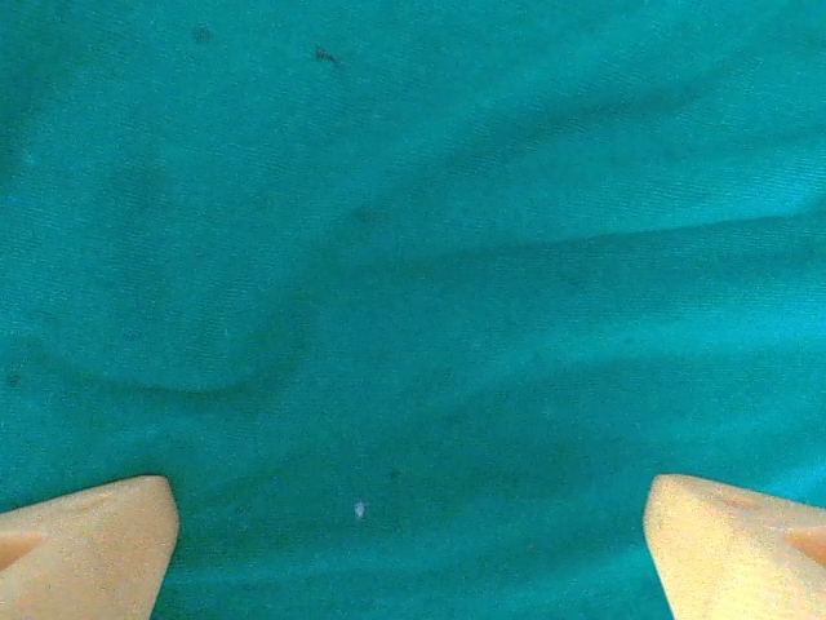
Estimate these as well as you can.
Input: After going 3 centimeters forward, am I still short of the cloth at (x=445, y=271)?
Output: No
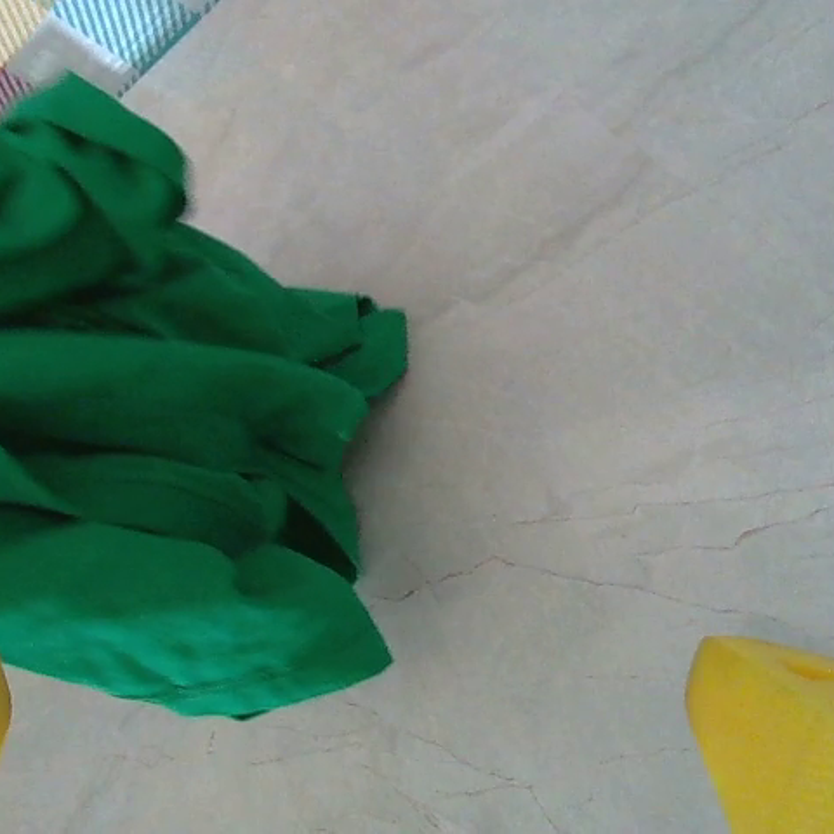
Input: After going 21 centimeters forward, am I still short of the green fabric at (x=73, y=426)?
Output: No
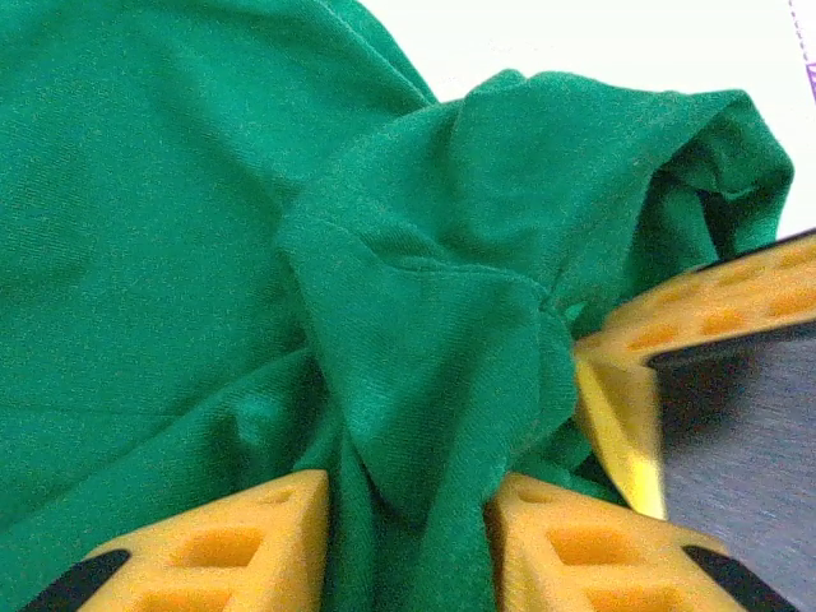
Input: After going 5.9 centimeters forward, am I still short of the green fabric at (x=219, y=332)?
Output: No
